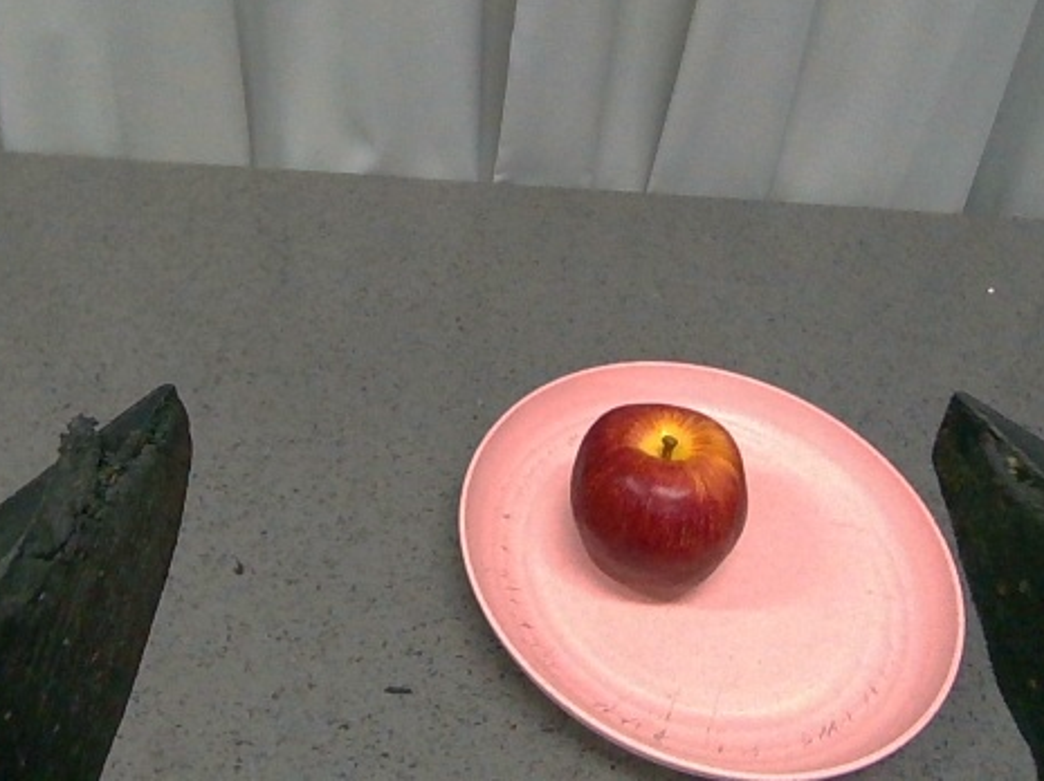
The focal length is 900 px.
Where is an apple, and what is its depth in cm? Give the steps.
Pixel: (656, 483)
Opposite edges: (658, 405), (658, 593)
Size in the image = 593 − 405 = 188 px
Real size ≈ 8.1 cm
Distance from the camera = focal length × real size / size in the image = 900 × 8.1 / 188 = 38.8 cm
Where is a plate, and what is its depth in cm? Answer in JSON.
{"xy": [811, 656], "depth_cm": 38.5}
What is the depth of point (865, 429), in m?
0.519
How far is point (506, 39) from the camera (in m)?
0.680
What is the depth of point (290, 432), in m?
0.485
